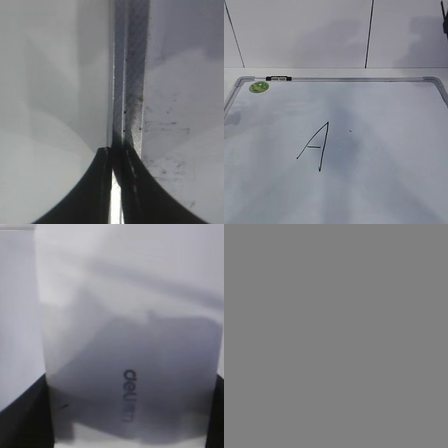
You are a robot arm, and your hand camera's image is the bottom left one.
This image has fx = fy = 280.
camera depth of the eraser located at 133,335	93 millimetres.
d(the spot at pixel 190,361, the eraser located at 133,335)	22 millimetres.
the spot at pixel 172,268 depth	86 millimetres.
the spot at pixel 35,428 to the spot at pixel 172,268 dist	67 millimetres.
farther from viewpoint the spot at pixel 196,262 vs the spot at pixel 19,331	The spot at pixel 19,331.
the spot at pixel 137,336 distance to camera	93 millimetres.
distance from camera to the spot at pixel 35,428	93 millimetres.
